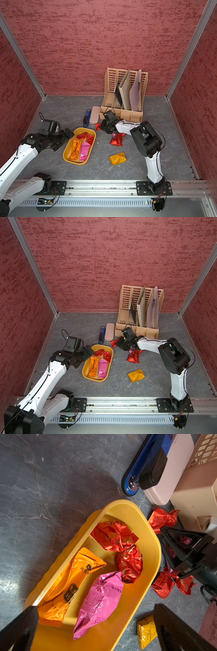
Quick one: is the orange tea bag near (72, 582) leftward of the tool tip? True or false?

True

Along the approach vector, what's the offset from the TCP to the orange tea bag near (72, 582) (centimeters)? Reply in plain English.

8.0 centimetres in the pointing direction.

